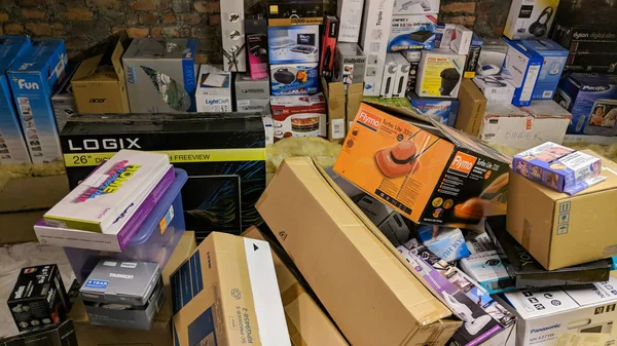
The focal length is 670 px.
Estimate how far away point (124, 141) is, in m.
2.396
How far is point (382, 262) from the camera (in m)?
1.920
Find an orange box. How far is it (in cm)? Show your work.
Pixel: (423, 168)
Endpoints: (347, 138), (505, 199)
Span in pixels = √((505 - 347)² + (199 - 138)²) = 169 px
Actual span ≈ 56.6 cm
Distance = focal length × actual span / span in pixels = 670 × 56.6 / 169 = 224.4 cm
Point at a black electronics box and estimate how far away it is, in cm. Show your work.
Pixel: (189, 150)
Endpoints: (66, 125), (263, 181)
Span in pixels = √((263 - 66)² + (181 - 125)²) = 205 px
Actual span ≈ 75.8 cm
Distance = focal length × actual span / span in pixels = 670 × 75.8 / 205 = 247.7 cm
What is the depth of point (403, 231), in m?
2.361
